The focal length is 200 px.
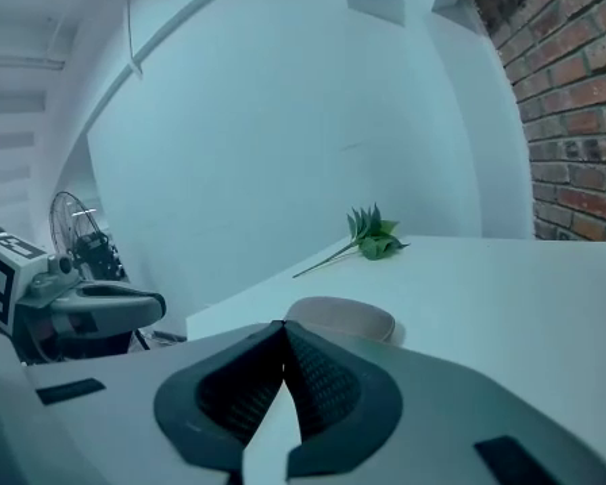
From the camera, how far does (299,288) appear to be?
1.563 feet

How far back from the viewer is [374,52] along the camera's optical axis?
55.3cm

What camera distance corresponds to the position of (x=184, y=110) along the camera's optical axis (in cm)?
82.8

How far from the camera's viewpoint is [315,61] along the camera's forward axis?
61.6 centimetres

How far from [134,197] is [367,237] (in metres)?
1.532

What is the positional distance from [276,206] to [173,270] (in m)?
0.929

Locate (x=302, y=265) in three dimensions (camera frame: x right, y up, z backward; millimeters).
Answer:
(-2, -68, -599)

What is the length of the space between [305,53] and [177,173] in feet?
2.891

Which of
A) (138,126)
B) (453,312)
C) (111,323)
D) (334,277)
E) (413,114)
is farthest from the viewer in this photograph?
(138,126)

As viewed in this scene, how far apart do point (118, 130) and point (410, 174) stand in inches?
73.27

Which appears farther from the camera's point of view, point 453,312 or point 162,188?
point 162,188

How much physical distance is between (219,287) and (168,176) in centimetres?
72.7

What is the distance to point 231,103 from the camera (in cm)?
75.9

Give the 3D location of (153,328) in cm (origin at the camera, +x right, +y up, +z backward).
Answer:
(-147.3, -91.3, -169.4)

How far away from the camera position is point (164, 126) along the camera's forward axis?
895mm

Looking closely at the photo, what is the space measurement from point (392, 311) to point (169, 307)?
5.572ft

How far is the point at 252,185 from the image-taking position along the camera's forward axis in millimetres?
871

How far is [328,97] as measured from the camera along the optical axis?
0.661 m

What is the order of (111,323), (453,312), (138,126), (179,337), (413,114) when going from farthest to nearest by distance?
(179,337), (138,126), (413,114), (453,312), (111,323)

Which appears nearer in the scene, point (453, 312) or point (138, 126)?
point (453, 312)

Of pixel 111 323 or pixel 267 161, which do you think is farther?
pixel 267 161

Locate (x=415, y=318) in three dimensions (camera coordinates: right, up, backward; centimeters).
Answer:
(16.6, -11.3, -27.9)

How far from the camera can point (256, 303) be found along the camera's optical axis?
46.2 centimetres
